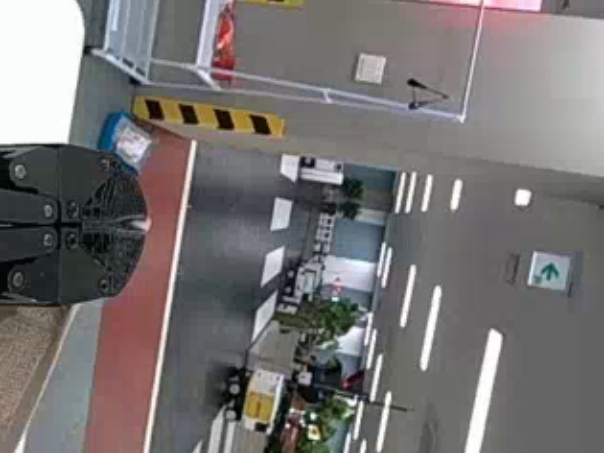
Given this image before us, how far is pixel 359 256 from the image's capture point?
14.976 meters

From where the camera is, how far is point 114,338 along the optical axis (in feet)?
7.950

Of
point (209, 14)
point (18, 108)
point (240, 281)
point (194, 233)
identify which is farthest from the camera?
point (240, 281)

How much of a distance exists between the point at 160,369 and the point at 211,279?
1096 millimetres

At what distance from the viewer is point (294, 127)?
2.000m

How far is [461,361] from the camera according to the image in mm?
4716

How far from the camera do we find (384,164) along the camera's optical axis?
8.086 ft

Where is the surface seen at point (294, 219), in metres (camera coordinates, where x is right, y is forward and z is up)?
(-0.182, 9.224, 0.149)

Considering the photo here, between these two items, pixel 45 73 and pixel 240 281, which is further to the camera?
pixel 240 281

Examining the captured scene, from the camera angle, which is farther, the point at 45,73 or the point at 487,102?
the point at 487,102

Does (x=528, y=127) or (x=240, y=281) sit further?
(x=240, y=281)

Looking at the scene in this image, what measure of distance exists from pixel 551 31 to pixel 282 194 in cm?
563.4

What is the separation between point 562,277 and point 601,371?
0.605 metres

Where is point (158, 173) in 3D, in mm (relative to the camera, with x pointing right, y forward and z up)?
(-903, 2564, 331)

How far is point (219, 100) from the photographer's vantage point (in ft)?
6.604

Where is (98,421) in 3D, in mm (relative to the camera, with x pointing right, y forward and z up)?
(-1217, 2419, -1166)

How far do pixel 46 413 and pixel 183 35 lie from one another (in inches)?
75.96

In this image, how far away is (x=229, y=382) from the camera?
5.614 meters

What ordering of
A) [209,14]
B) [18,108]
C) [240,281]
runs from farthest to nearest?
[240,281] > [209,14] > [18,108]

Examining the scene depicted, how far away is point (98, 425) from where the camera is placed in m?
2.426

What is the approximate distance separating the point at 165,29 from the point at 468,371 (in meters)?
4.200

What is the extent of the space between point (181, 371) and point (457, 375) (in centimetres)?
304.2

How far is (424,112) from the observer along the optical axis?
66.14 inches
